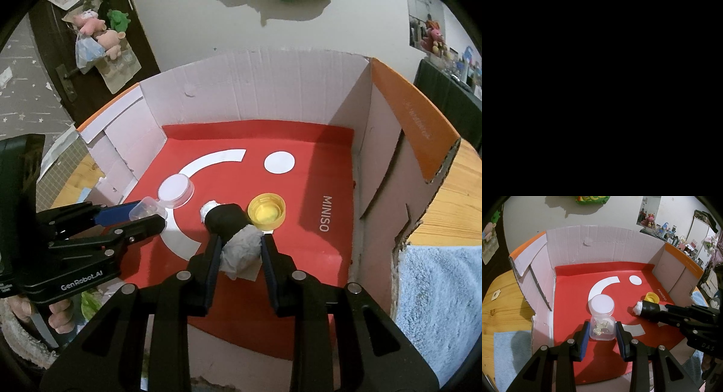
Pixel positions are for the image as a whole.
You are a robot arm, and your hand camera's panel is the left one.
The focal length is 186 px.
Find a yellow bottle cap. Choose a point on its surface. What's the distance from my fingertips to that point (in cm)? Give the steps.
Where the fingertips would meet: pixel (240, 243), depth ≈ 12.9 cm
Yellow bottle cap: pixel (266, 210), depth ≈ 15.1 cm
Forward = object depth − fingertip depth = 15.1 − 12.9 = 2.2 cm
Right of the fingertips ≈ 2.1 cm
Down from the fingertips ≈ -2.2 cm
Straight-line distance = √(forward² + right² + down²) = √(2.2² + 2.1² + (-2.2)²) = 3.8 cm
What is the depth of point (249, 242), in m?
0.12
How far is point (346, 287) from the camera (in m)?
0.06
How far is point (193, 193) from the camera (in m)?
0.19
